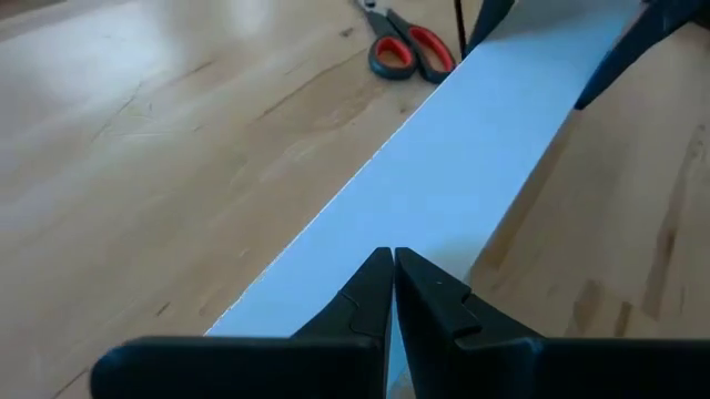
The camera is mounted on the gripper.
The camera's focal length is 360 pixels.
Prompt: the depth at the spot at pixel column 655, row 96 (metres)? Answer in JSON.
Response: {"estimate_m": 0.330}

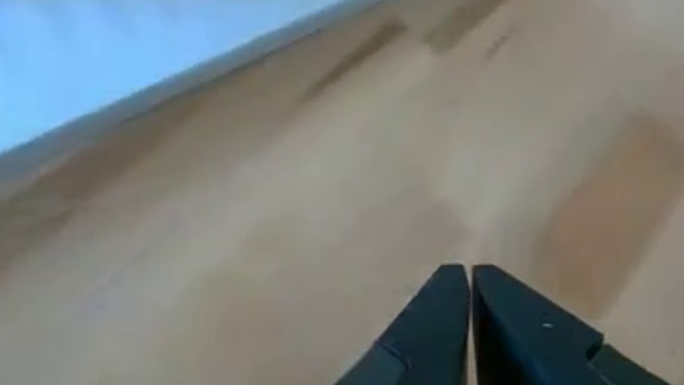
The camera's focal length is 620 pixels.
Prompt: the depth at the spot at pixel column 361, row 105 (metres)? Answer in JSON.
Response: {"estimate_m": 0.186}

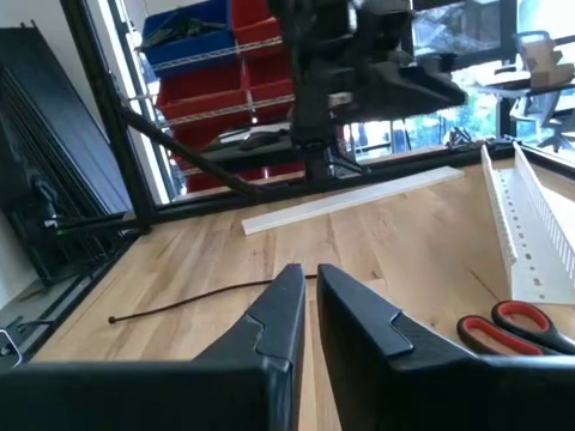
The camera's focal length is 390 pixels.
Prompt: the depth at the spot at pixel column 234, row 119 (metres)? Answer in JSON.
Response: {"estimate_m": 2.173}

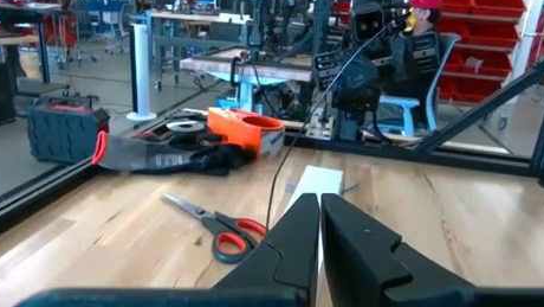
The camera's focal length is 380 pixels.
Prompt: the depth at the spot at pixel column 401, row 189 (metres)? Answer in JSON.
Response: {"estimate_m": 0.604}

